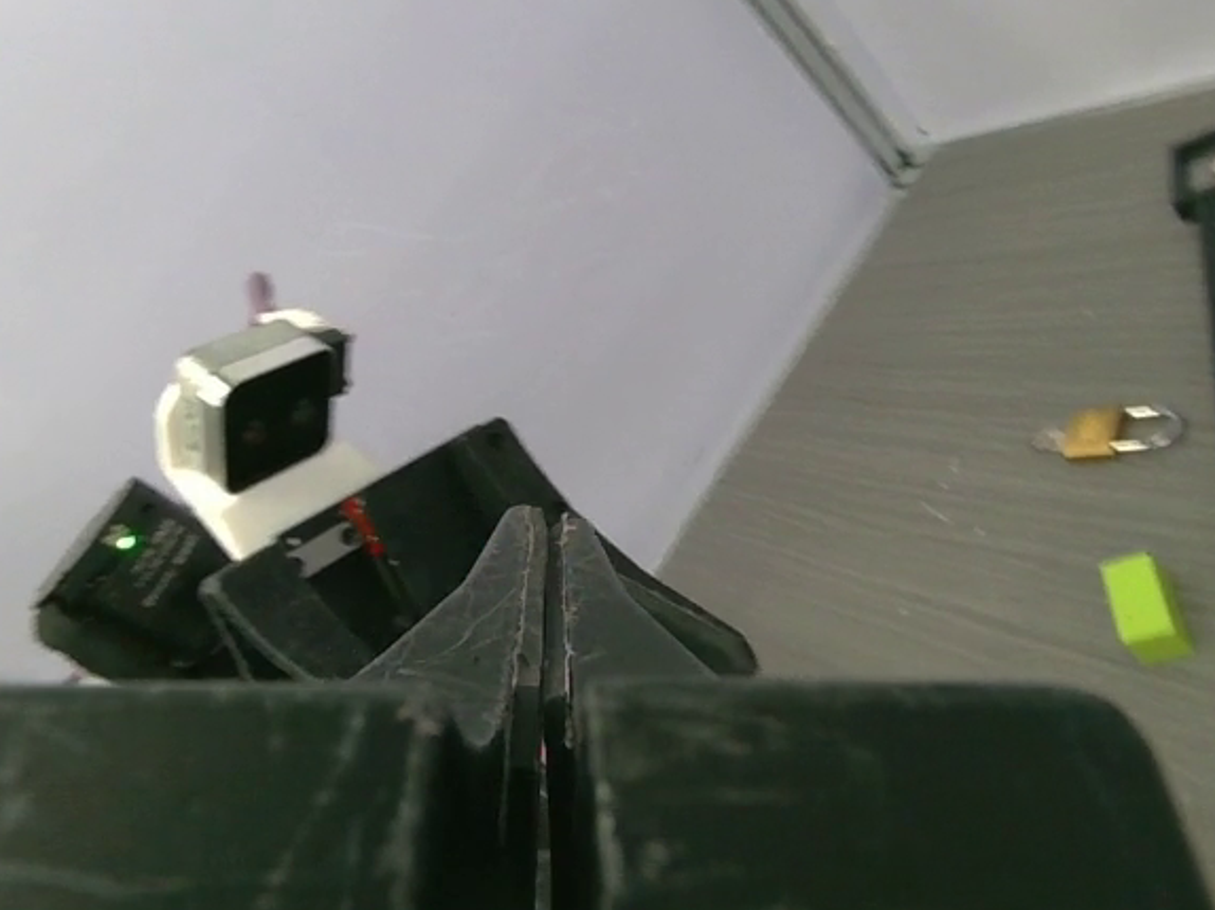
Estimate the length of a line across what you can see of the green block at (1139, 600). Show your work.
Real size ~ 5.6 cm
Opposite edges: (1122, 557), (1163, 661)
Size in the image = sqrt((1163 - 1122)**2 + (661 - 557)**2) = 112 px
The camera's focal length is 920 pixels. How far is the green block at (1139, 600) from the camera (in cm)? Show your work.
Depth = focal length * real size / size in the image = 920 * 5.6 / 112 = 46.0 cm
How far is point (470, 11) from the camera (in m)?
0.80
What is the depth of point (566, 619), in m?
0.10
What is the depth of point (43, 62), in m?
0.66
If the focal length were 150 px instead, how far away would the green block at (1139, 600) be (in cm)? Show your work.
Depth = focal length * real size / size in the image = 150 * 5.6 / 112 = 7.5 cm
